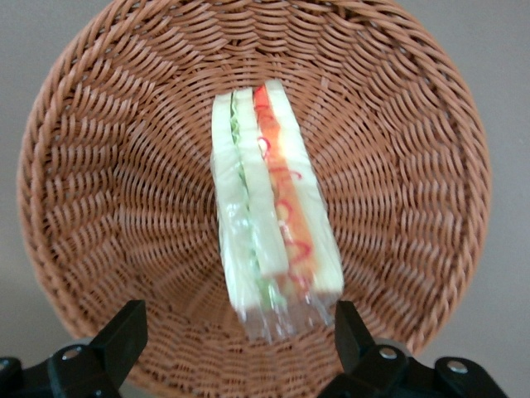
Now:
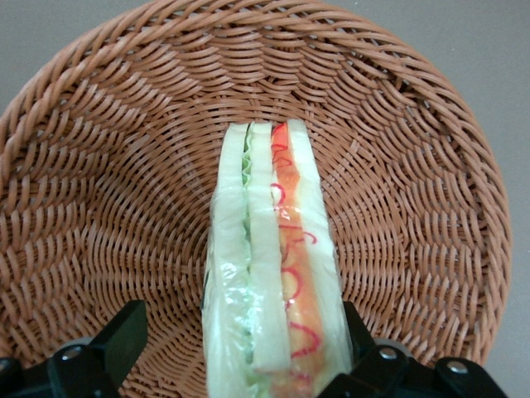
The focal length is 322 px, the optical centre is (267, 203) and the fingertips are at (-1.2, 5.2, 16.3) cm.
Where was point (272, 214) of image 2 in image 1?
[260, 160]
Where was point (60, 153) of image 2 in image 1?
[78, 152]
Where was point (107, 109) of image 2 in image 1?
[104, 106]
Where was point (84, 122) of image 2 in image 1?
[88, 121]
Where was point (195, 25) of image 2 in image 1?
[152, 11]
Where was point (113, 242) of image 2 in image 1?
[140, 218]
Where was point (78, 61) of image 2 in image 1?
[69, 70]
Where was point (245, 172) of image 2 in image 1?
[234, 133]
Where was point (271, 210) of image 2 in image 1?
[259, 157]
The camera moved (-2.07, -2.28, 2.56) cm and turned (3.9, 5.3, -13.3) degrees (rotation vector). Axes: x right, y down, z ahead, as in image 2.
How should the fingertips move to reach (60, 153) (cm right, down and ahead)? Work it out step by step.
Match in image 1: (78, 152)
Lens distortion: small
With the camera's turn undone = (78, 152) rotated by (-3.9, -5.3, 13.3) degrees = (54, 124)
Shift in y = 124 - 153 = -29 px
Pixels from centre = 124 - 203 = -79 px
Depth = (focal length * move down - pixels from centre * move ahead) / shift = (322 * (-2.28) - (-79) * 2.56) / (-29) = (-734.16 - (-202.24)) / (-29) = -531.92 / (-29) = 18.3 cm
Right of the camera = (x - centre x) * depth / focal length = (60 - 267) * 18.3 / 322 = -11.8 cm
Down from the camera = (y - centre y) * depth / focal length = (153 - 203) * 18.3 / 322 = -2.8 cm
Offset = (right, down, depth) - fingertips = (-11.8, -2.8, 18.3) - (-1.2, 5.2, 16.3) = (-10.6, -8.0, 2.0) cm
Between the fingers? no
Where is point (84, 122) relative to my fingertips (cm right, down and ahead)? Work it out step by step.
Match in image 1: (88, 121)
Lens distortion: small
With the camera's turn undone = (88, 121) rotated by (-3.9, -5.3, 13.3) degrees = (74, 96)
Shift in y = 96 - 122 = -26 px
Pixels from centre = 96 - 203 = -107 px
Depth = (focal length * move down - pixels from centre * move ahead) / shift = (322 * (-2.28) - (-107) * 2.56) / (-26) = (-734.16 - (-273.92)) / (-26) = -460.24 / (-26) = 17.7 cm
Right of the camera = (x - centre x) * depth / focal length = (84 - 267) * 17.7 / 322 = -10.1 cm
Down from the camera = (y - centre y) * depth / focal length = (122 - 203) * 17.7 / 322 = -4.5 cm
Offset = (right, down, depth) - fingertips = (-10.1, -4.5, 17.7) - (-1.2, 5.2, 16.3) = (-8.9, -9.7, 1.4) cm
Between the fingers? no
